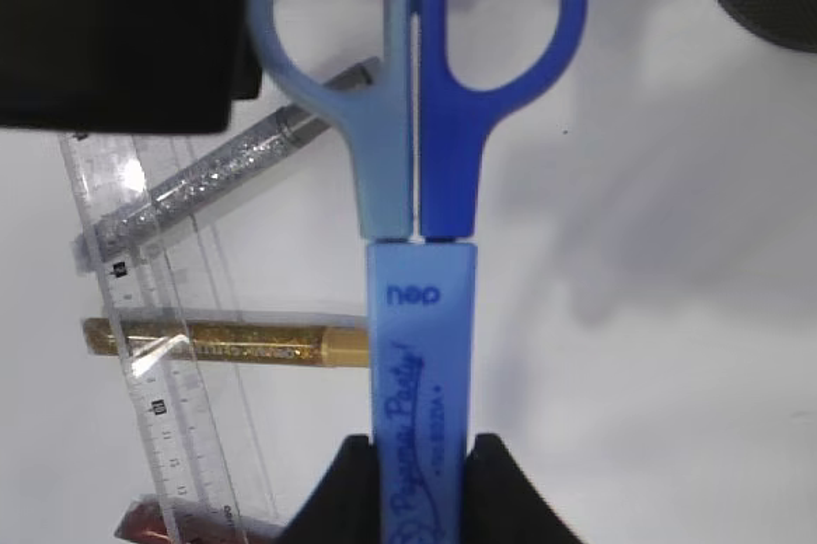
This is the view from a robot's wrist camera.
| fingertip aim correction toward the blue scissors | right 0 mm; up 35 mm |
